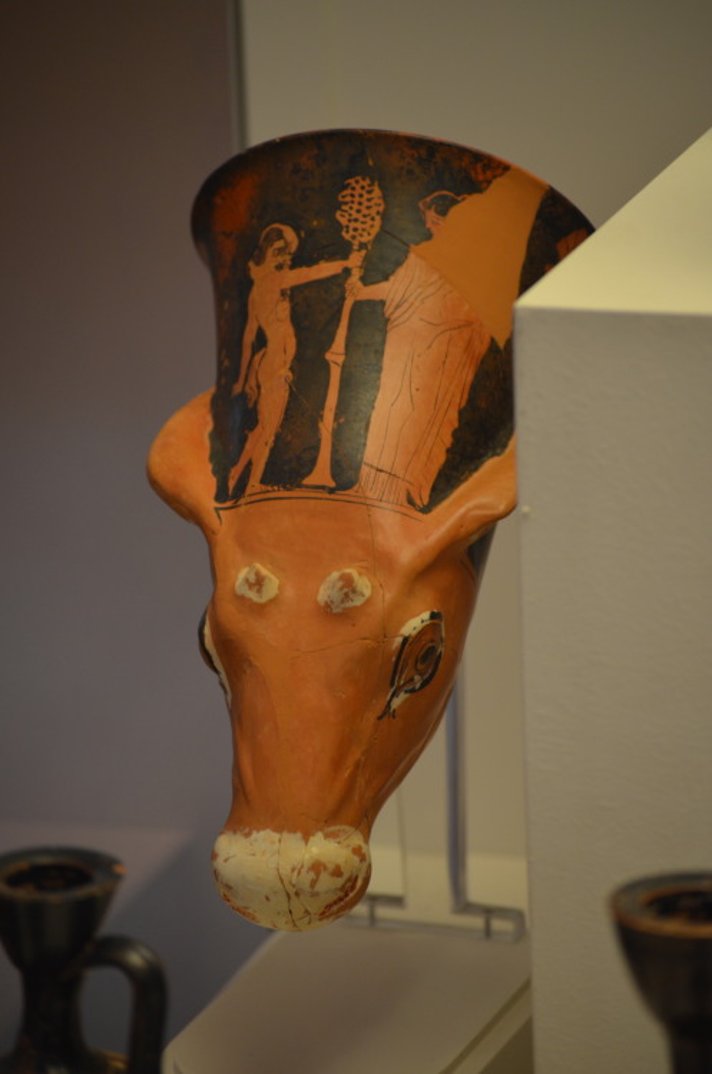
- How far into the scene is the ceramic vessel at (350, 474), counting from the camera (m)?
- 0.510 m
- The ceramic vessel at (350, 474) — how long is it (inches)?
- 7.5 in
